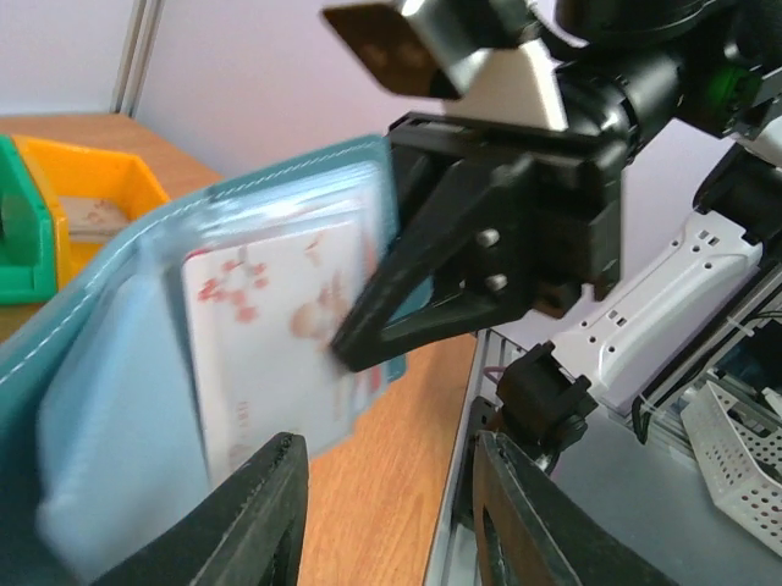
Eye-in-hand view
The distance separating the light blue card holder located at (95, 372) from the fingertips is 2.4 in.
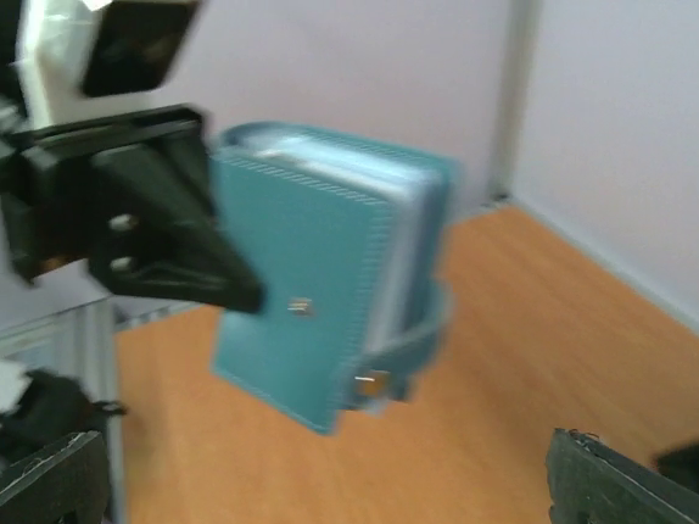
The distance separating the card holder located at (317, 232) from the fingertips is 3.2 in.
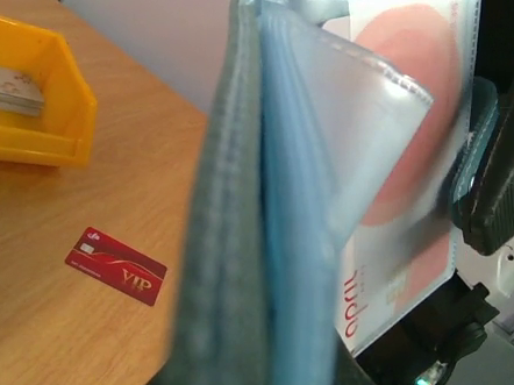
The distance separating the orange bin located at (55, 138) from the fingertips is 15.3 in.
